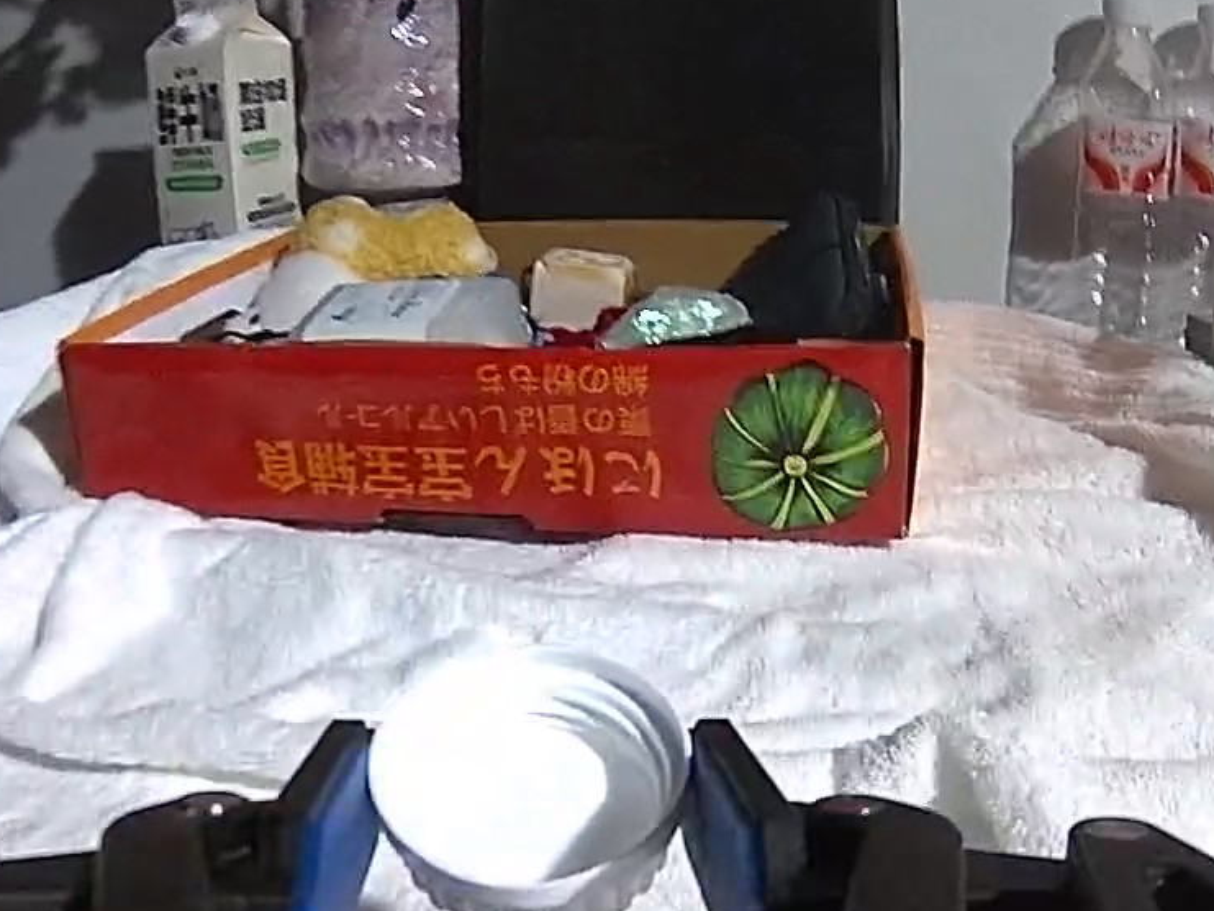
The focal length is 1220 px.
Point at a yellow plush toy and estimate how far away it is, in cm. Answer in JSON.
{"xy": [431, 238], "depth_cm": 56.8}
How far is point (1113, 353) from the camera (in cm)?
49.4
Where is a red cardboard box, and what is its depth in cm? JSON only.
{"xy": [531, 438], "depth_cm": 40.7}
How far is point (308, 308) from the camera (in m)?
0.535
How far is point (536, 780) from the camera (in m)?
0.134
